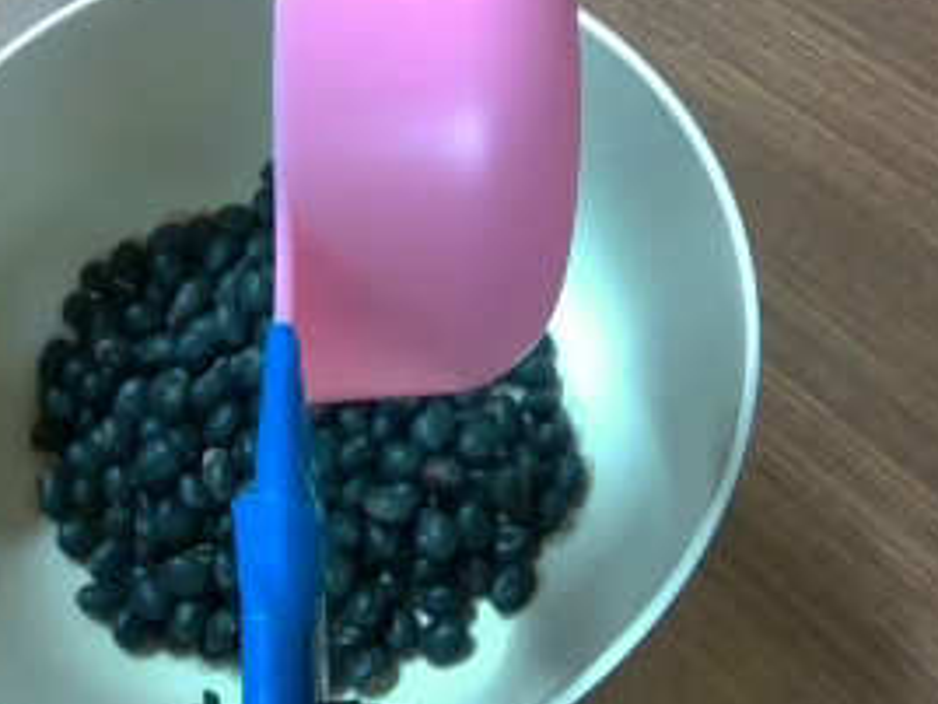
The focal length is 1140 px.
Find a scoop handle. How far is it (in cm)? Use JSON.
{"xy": [281, 523], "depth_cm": 8.8}
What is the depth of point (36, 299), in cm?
26.3
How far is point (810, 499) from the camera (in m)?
0.27
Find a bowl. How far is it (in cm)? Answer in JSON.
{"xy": [92, 138], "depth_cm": 25.6}
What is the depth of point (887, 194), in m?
0.30
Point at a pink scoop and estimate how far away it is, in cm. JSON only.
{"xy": [428, 15], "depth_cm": 12.6}
